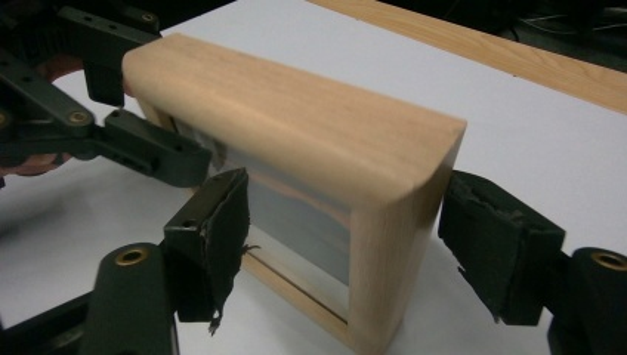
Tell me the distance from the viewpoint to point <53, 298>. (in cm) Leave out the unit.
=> 19.0
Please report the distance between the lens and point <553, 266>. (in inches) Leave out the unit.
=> 2.5
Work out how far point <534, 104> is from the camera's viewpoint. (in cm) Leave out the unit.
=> 25.7
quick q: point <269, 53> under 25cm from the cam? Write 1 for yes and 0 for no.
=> 0
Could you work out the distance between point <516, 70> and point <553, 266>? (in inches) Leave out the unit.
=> 13.0
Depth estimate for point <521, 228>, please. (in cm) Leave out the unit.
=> 6.4
